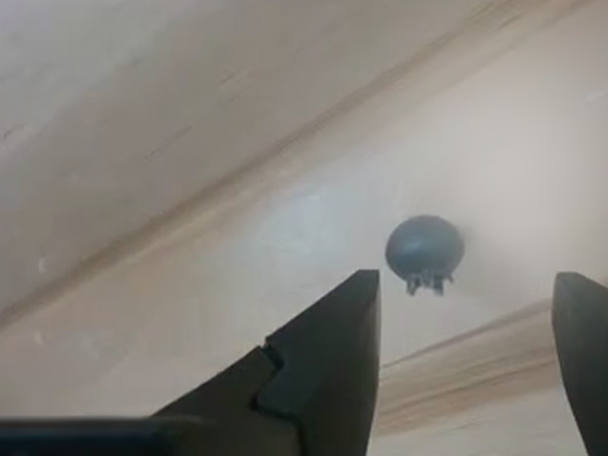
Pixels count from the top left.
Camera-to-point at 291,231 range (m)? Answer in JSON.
{"value_m": 0.163}
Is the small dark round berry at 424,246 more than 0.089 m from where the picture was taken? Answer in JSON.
{"value": true}
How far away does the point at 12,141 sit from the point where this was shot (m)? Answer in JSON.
{"value_m": 0.178}
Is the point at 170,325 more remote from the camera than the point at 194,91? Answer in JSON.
{"value": true}
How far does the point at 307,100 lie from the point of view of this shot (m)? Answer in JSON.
{"value_m": 0.143}
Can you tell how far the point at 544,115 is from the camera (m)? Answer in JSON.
{"value_m": 0.126}
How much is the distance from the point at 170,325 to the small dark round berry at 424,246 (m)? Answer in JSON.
{"value_m": 0.100}
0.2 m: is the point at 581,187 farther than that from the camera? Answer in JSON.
{"value": false}
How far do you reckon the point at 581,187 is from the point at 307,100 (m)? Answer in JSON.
{"value_m": 0.068}
